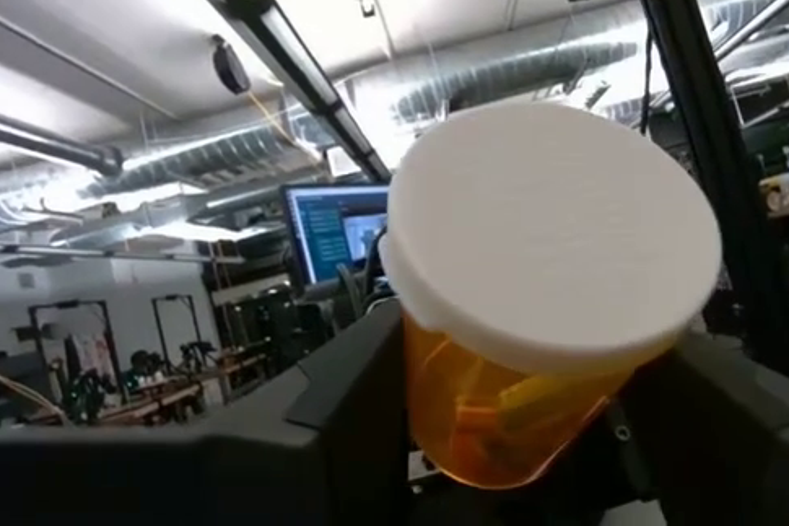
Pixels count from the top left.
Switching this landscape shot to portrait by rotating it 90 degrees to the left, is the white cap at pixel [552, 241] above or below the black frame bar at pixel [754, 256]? below
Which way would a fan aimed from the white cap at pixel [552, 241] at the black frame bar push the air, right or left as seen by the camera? right
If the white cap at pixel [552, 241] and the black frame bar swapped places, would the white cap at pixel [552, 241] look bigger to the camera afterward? no
